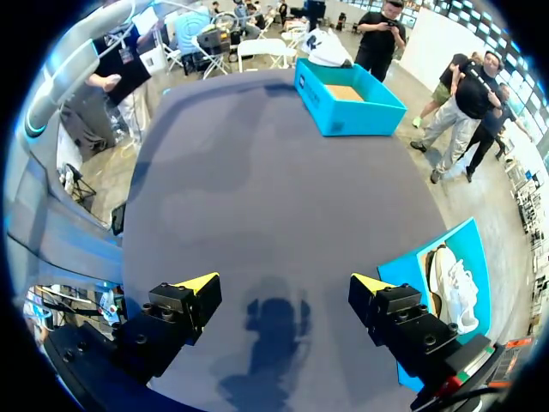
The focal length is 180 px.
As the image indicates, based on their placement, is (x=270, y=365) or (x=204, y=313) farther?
(x=270, y=365)

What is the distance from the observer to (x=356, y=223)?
0.414 m

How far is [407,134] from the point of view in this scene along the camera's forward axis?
1.818m

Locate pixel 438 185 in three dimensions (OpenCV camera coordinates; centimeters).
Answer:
(177.1, -29.3, 152.6)

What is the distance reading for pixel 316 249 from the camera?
384 millimetres

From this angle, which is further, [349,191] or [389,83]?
[389,83]

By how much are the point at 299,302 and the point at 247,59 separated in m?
3.809

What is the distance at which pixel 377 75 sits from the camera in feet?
4.483

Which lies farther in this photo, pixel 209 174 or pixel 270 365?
pixel 209 174

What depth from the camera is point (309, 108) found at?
0.567 m

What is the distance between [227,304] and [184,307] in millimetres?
308

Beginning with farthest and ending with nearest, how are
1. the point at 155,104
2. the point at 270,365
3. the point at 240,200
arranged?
the point at 155,104 > the point at 240,200 > the point at 270,365

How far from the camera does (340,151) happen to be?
1.659 ft

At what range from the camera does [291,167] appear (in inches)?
18.38

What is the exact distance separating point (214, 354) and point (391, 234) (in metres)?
0.508

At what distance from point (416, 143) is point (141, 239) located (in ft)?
8.330

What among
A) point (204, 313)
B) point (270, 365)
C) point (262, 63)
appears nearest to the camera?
point (204, 313)

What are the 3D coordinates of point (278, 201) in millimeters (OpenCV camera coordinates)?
(-18, -23, 424)

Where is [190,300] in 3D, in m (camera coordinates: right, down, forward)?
(-0.046, 0.043, 0.070)

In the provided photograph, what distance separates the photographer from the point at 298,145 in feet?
1.647

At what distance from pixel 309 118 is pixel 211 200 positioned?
1.366 feet

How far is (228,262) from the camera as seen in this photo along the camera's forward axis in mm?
360

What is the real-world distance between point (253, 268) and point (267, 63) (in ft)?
10.997
